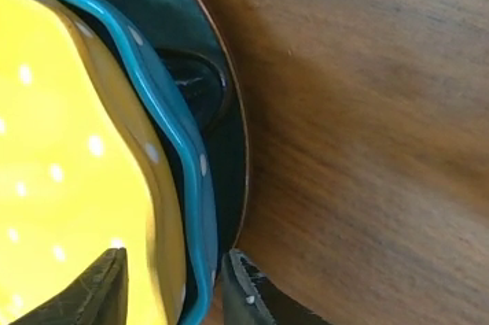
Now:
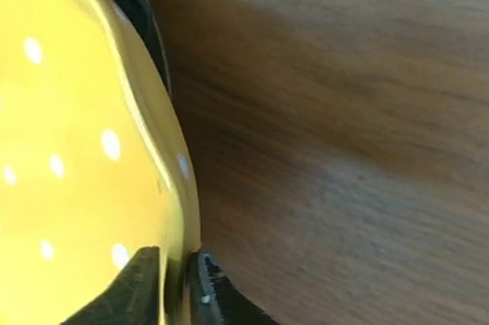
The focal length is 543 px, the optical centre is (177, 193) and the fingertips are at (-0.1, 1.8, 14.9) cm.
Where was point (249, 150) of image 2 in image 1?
[330, 217]
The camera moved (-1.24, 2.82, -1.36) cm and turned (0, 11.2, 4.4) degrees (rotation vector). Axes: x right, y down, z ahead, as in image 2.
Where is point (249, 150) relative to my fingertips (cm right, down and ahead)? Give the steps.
Same point in image 1: (330, 217)
Lens distortion: small
Corrected for the turn = (330, 217) rotated by (0, -11.2, -4.4) degrees = (222, 209)
Disparity in y = 209 - 150 = 59 px
Pixels from centre = 209 - 193 = 16 px
Depth = (focal length · move down - pixels from centre · move ahead) / disparity = (543 · 2.82 - 16 · (-1.36)) / 59 = (1531.26 - (-21.76)) / 59 = 1553.02 / 59 = 26.3 cm
Right of the camera = (x - centre x) · depth / focal length = (249 - 177) · 26.3 / 543 = 3.5 cm
Down from the camera = (y - centre y) · depth / focal length = (150 - 193) · 26.3 / 543 = -2.1 cm
Offset = (right, down, depth) - fingertips = (3.5, -2.1, 26.3) - (-0.1, 1.8, 14.9) = (3.6, -3.9, 11.4) cm
Between the fingers? no
